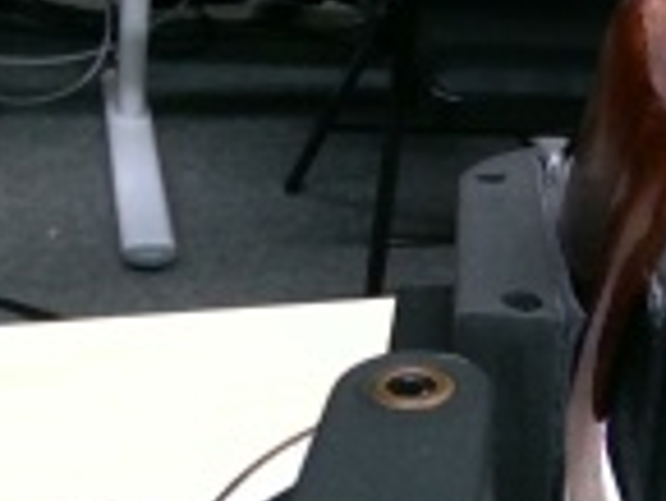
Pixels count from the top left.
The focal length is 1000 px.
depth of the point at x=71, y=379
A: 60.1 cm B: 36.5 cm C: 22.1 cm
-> B
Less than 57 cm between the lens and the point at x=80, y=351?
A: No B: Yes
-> B
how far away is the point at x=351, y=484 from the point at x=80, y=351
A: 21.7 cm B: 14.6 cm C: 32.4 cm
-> C
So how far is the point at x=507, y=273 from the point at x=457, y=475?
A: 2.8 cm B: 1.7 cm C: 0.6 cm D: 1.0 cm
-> A
